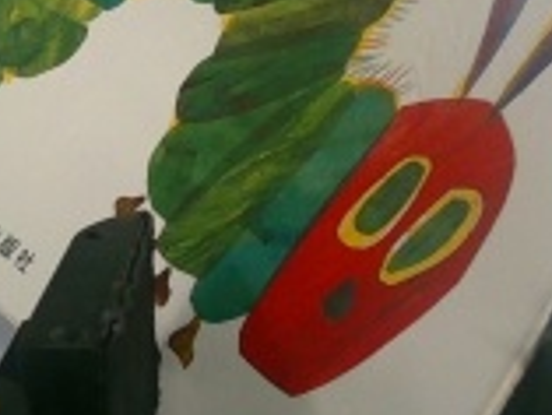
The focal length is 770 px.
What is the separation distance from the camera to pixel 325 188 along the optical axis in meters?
0.114

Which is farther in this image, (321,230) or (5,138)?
(5,138)

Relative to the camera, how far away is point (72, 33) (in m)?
0.177

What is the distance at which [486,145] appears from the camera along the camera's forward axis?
0.098 metres

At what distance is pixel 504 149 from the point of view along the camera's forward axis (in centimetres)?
9.6

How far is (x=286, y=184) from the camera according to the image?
122 millimetres

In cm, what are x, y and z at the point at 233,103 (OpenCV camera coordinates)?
(-0.8, -2.0, 14.5)

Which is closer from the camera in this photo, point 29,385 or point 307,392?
point 29,385

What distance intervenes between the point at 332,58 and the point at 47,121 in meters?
0.070

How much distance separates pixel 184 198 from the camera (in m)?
0.139

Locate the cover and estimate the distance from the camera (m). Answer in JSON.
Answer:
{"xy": [233, 163], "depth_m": 0.135}

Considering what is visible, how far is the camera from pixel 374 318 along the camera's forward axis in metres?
0.093

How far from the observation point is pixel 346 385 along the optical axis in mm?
91

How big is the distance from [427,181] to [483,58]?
2.1cm

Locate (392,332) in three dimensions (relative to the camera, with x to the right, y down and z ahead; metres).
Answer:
(0.014, 0.015, 0.091)

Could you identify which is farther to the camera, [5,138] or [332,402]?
[5,138]

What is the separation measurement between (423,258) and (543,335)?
1.8 centimetres

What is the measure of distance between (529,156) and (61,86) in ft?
0.368
